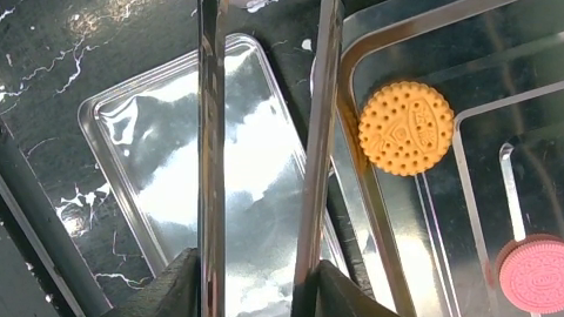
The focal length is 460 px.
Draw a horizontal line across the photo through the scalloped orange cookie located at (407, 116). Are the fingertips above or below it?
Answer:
Below.
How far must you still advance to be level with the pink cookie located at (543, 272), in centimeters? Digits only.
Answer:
5.3
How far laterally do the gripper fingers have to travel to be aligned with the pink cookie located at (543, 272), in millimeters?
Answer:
right 157
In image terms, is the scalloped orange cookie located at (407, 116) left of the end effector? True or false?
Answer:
False.
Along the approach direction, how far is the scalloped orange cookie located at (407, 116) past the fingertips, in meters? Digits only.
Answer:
0.105
